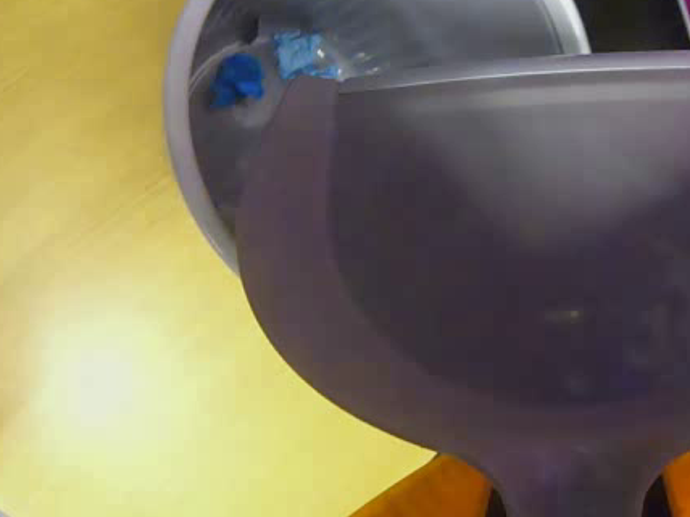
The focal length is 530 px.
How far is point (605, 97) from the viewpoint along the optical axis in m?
0.151

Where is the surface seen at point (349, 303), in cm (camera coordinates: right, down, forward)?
(0.1, 1.7, 17.6)

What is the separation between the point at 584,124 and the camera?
15.5cm

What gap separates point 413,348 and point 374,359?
16mm

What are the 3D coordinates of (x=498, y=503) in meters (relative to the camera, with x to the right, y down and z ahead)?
(0.028, 0.063, 0.100)

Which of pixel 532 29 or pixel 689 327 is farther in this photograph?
pixel 532 29

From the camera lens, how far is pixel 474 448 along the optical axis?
0.115 metres

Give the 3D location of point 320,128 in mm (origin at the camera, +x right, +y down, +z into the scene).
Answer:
(-12, -55, 193)

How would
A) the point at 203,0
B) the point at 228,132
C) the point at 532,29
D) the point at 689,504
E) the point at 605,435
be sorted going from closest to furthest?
the point at 689,504 → the point at 605,435 → the point at 203,0 → the point at 532,29 → the point at 228,132

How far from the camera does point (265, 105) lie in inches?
15.22

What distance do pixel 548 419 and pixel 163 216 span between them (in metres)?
0.349

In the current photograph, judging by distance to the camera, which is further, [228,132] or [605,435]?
[228,132]

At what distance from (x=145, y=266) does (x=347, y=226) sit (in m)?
0.273

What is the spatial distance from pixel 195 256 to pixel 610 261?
33.9cm

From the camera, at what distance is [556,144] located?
0.523ft

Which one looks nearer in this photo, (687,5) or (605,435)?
(605,435)

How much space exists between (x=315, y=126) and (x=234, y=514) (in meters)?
0.441

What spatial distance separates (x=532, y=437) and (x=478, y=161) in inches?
4.15

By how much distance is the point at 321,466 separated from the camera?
1.599 feet

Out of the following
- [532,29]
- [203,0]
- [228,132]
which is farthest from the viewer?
[228,132]

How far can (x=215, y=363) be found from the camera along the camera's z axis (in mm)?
434

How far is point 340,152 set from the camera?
0.193m

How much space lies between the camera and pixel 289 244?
0.566ft
